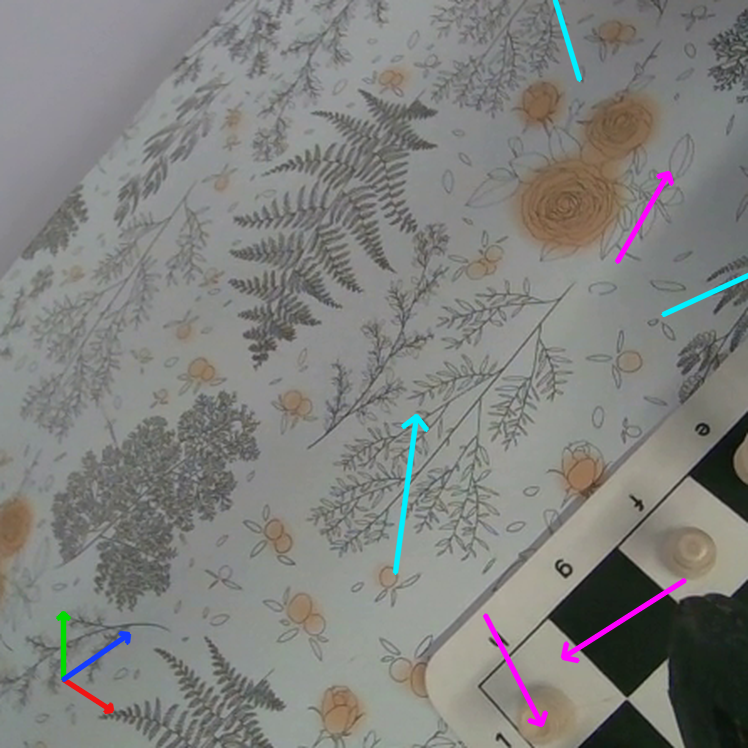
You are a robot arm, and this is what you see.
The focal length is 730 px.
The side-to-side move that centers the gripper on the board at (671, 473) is 131 mm right.
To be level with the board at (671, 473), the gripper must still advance 160 mm.
